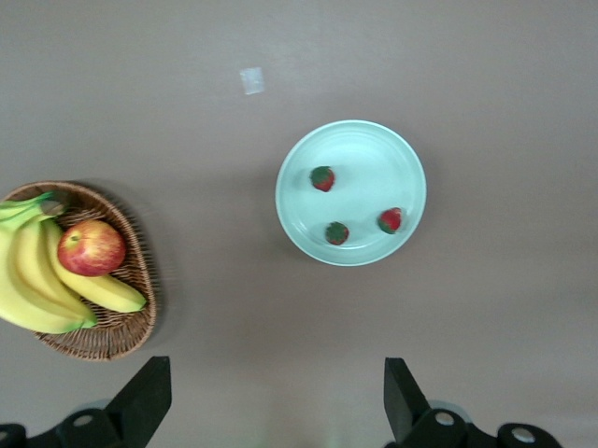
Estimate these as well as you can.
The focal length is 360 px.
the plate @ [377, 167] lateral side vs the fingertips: Right.
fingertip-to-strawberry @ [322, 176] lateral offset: Right 3.6 cm.
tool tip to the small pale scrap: 38.5 cm.
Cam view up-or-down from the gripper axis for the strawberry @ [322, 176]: Up.
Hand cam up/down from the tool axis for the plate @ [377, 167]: Up.
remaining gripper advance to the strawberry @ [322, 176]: 30.4 cm.
